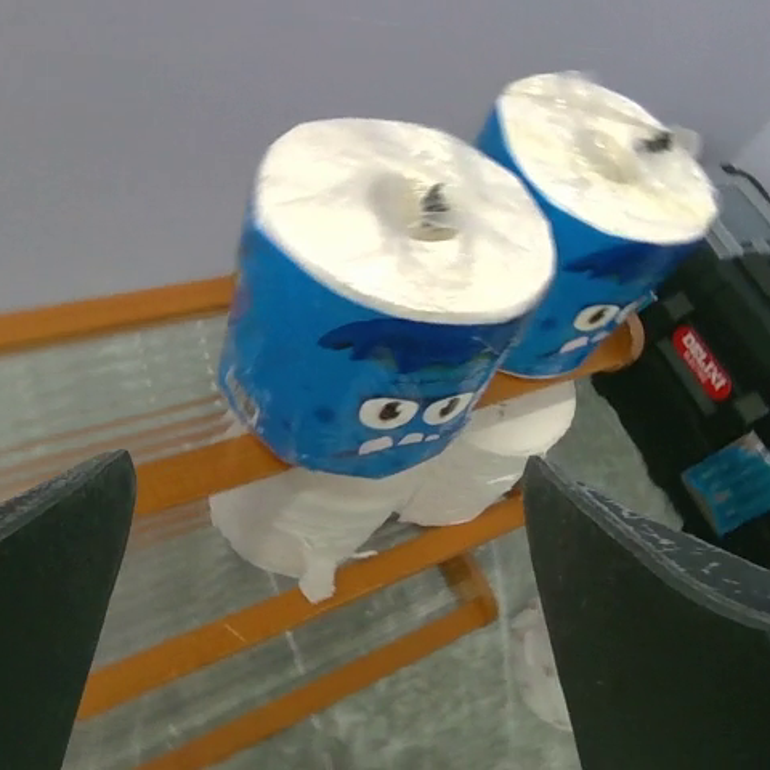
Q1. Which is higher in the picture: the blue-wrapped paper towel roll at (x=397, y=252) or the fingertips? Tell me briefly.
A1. In the picture, the blue-wrapped paper towel roll at (x=397, y=252) appears higher than the fingertips.

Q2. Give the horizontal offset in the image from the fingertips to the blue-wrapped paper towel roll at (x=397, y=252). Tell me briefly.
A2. Something like 1.9 cm to the right.

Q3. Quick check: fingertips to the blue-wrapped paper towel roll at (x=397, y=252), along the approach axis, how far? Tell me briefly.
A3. Still 9.6 cm.

